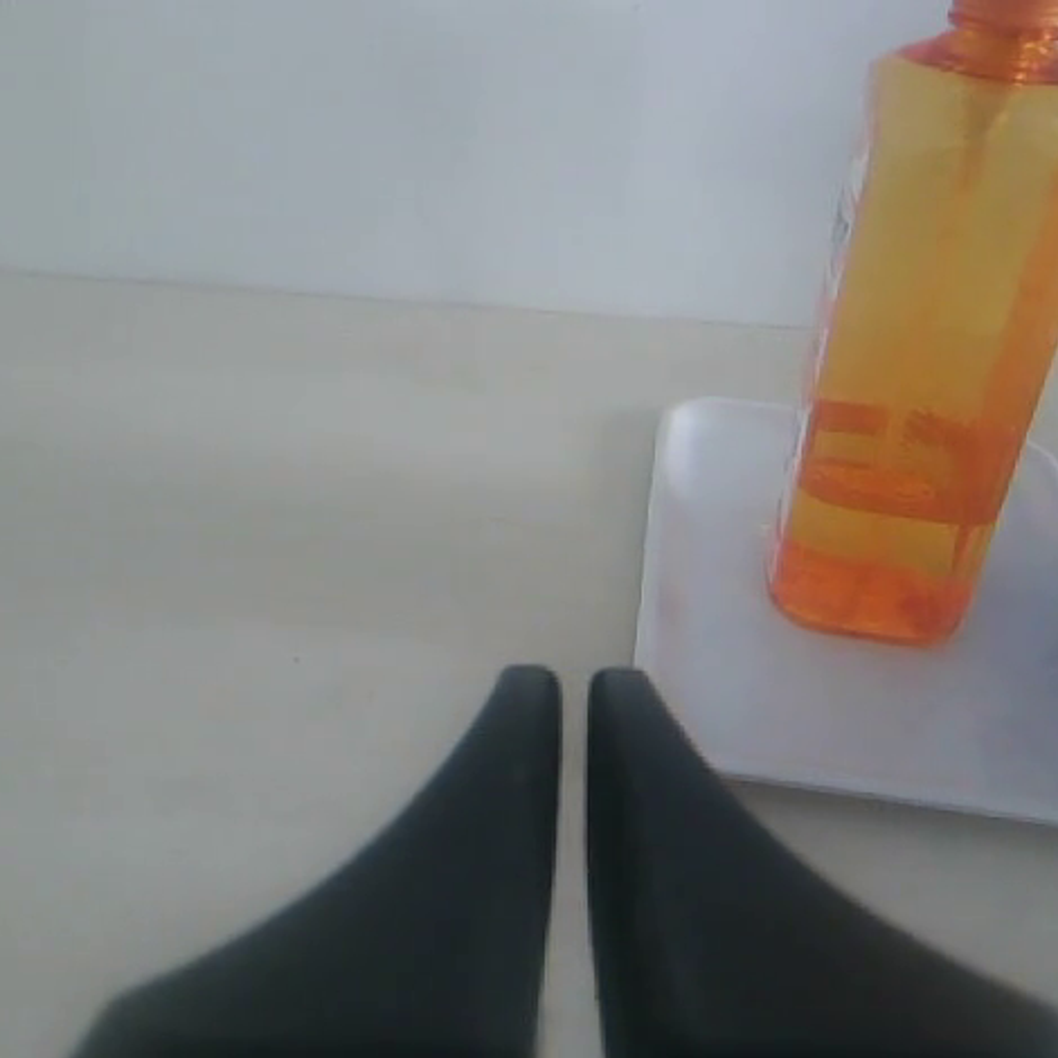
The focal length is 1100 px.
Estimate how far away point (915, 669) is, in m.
0.419
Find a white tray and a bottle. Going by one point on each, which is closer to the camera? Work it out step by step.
White tray: pixel (1041, 719), depth ≈ 40.2 cm
Bottle: pixel (982, 174), depth ≈ 33.2 cm
Depths: 33.2 < 40.2
Answer: bottle
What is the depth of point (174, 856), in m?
0.319
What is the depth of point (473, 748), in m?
0.095
